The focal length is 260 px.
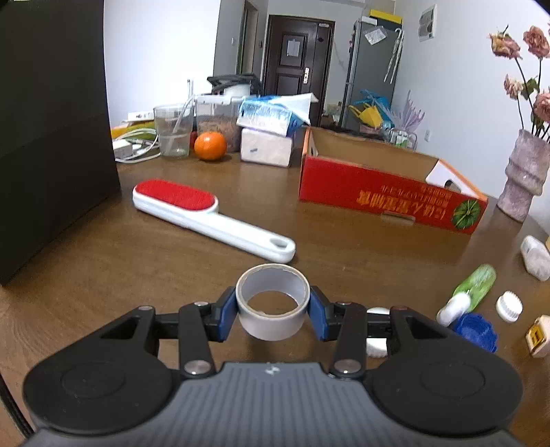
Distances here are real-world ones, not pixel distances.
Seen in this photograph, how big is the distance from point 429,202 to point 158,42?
313.9 cm

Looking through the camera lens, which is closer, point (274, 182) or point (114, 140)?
point (274, 182)

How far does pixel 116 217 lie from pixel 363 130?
9.099ft

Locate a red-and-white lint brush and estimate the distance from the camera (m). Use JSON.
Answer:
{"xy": [206, 214], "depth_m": 0.287}

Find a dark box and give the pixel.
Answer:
(51, 137)

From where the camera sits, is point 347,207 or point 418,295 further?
point 347,207

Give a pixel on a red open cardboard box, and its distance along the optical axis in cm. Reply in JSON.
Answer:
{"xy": [388, 187], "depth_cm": 34.9}

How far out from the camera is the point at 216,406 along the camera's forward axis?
45 millimetres

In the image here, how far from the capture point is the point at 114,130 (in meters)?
0.545

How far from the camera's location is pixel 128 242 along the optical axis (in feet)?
0.872

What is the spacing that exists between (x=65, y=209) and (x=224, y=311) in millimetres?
304

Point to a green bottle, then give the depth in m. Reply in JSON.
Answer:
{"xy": [475, 285], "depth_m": 0.217}

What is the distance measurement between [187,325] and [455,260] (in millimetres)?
363

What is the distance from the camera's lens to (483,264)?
297mm

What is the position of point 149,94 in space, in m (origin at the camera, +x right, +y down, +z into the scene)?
(-1.480, -1.595, 2.487)

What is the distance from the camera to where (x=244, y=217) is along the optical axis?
0.333 meters

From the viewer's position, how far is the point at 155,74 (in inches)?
92.23

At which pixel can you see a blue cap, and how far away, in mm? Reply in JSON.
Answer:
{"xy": [475, 330], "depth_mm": 181}

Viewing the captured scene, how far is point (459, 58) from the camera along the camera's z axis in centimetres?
107.5

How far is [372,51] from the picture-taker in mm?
2299

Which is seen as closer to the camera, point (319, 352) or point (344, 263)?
point (319, 352)

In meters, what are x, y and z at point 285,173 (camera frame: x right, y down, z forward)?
(0.022, -0.104, 0.473)
